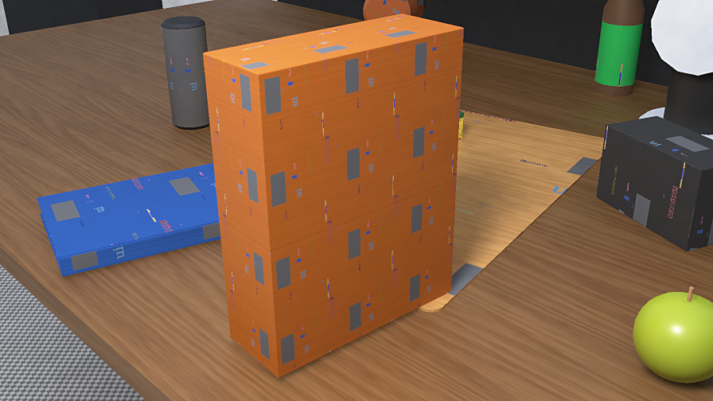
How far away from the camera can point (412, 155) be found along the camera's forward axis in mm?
544

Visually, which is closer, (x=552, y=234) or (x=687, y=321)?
(x=687, y=321)

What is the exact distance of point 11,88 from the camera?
1153mm

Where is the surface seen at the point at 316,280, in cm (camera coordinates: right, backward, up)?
(-2.7, -52.2, -5.4)

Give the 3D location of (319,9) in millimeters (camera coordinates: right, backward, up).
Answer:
(-85, -1783, 440)

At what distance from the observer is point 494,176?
2.744 ft

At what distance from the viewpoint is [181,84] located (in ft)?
3.131

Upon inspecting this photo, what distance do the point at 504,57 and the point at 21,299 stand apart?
1541 millimetres

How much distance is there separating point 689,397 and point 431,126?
0.250m

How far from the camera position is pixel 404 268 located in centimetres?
57.9

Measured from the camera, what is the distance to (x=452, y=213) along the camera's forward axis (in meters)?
0.595

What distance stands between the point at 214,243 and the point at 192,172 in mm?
127

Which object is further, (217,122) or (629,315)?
(629,315)

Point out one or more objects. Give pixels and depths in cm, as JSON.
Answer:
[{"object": "can", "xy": [186, 71], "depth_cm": 94.7}, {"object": "book", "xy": [131, 219], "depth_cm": 71.1}, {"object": "box", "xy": [334, 181], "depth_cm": 50.3}]

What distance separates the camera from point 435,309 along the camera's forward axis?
0.605 m

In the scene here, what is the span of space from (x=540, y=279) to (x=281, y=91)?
307 millimetres

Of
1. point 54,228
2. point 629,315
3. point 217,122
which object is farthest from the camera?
point 54,228

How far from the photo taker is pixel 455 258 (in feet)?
2.216
